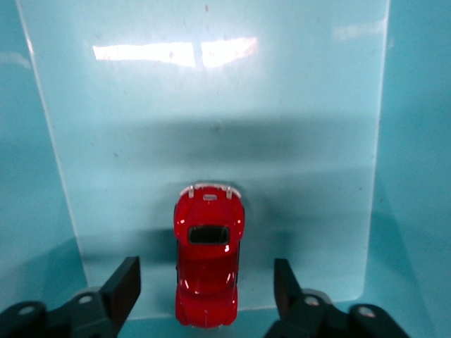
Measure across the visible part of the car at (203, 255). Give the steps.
Real size ≈ 4.0 cm
Endpoints: (177, 255), (239, 255)
Size in the image = 239 - 177 = 62 px
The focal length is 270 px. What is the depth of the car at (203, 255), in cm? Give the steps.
Distance = focal length * real size / size in the image = 270 * 4.0 / 62 = 17.4 cm
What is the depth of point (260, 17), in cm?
16.8
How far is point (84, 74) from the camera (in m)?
0.172
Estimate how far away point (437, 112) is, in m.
0.139
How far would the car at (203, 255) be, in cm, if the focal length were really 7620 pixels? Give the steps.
Distance = focal length * real size / size in the image = 7620 * 4.0 / 62 = 491.6 cm
